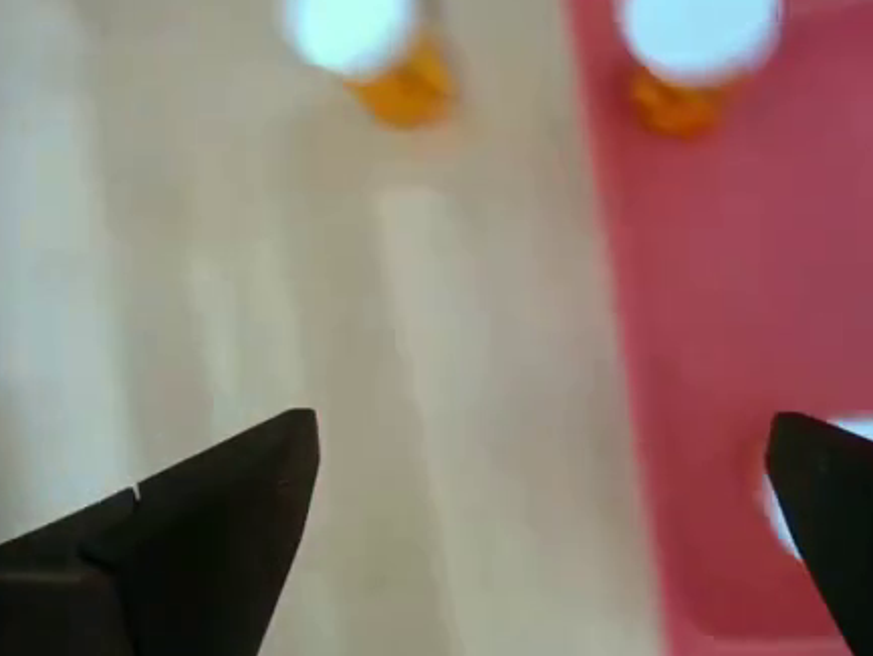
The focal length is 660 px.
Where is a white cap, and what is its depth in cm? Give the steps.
Location: (700, 5)
Endpoints: (617, 22), (779, 22)
Apparent size = 779 - 617 = 162 px
Physical size ≈ 4.8 cm
Distance = focal length * physical size / apparent size = 660 * 4.8 / 162 = 19.6 cm
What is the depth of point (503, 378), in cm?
27.1
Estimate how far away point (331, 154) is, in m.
0.298
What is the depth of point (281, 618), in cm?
28.2
